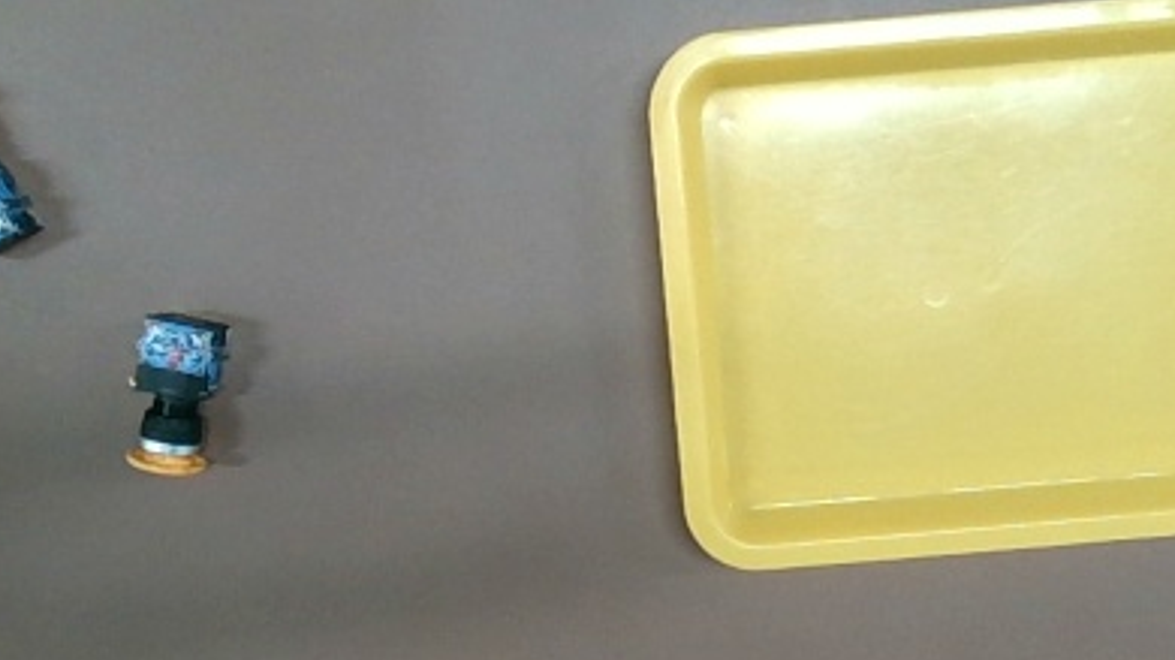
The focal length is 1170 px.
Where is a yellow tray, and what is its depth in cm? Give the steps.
Position in the image: (1007, 263)
Opposite edges: (994, 12), (1041, 544)
Size in pixels = √((1041 - 994)² + (544 - 12)²) = 534 px
Real size ≈ 26.2 cm
Depth = focal length · real size / size in pixels = 1170 · 26.2 / 534 = 57.4 cm
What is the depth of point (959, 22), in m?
0.55
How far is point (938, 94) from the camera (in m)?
0.57
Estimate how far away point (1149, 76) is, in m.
0.57
